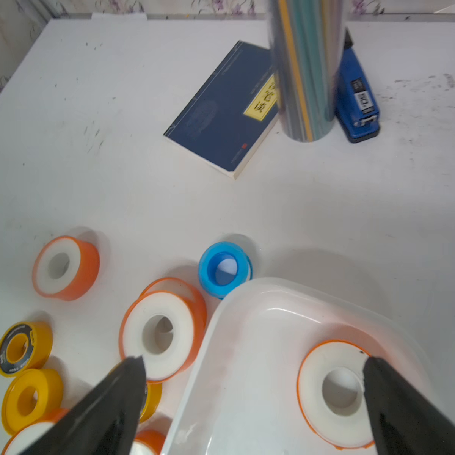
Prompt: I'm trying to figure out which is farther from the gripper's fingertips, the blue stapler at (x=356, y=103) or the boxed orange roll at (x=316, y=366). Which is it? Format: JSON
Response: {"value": "blue stapler"}

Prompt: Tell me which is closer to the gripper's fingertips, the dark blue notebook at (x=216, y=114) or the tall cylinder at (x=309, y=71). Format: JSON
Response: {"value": "tall cylinder"}

